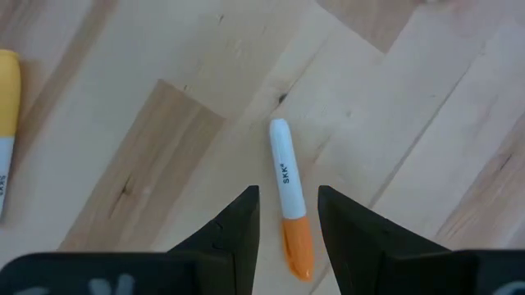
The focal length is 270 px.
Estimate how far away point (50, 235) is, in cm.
13.5
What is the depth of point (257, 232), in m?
0.091
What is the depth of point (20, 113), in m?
0.126
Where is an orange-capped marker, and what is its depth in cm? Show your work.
Position in the image: (289, 204)
Edge pixels: (280, 201), (303, 198)
Size in the image = sqrt((303 - 280)**2 + (201 - 198)**2) = 23 px
Physical size ~ 1.2 cm
Depth = focal length * physical size / size in the image = 270 * 1.2 / 23 = 14.1 cm
